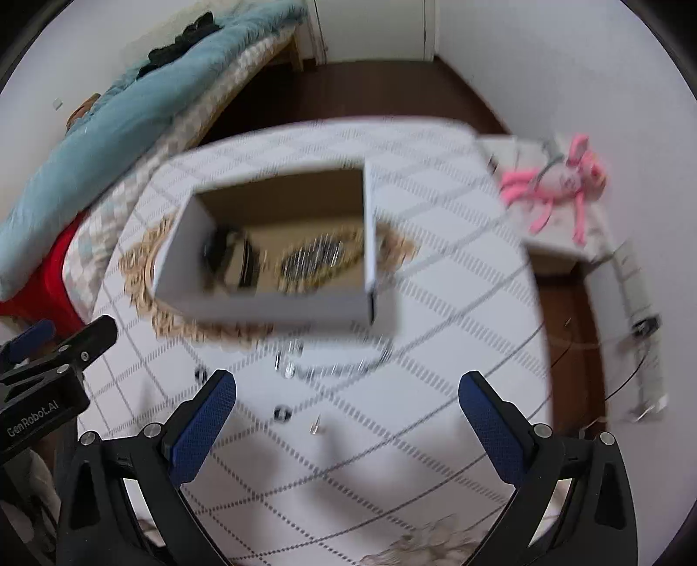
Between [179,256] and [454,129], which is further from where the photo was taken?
[454,129]

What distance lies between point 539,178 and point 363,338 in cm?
68.5

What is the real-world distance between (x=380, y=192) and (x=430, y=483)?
0.29m

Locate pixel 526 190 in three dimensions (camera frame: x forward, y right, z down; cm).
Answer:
(54.5, 46.8, -27.4)

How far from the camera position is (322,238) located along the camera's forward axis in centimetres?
25.6

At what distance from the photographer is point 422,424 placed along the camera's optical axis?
7.36 inches

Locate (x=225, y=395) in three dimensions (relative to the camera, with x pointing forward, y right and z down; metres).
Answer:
(0.095, -0.049, 0.040)

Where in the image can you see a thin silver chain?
(331,368)

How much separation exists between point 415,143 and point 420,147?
1.2cm

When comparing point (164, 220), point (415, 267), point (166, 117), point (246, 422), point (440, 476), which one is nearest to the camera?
point (440, 476)

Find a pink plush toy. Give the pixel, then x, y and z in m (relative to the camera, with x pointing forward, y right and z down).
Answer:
(562,183), at (0.488, 0.566, -0.295)

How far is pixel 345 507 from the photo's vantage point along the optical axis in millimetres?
164

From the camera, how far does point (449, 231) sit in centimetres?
25.4

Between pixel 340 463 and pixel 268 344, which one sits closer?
pixel 340 463

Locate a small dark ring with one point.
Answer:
[282,412]

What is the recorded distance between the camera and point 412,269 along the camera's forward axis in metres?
0.24

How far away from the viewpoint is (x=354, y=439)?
0.19 m

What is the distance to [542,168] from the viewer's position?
23.06 inches

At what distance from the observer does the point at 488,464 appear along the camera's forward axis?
164 millimetres

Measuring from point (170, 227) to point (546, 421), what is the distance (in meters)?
0.49
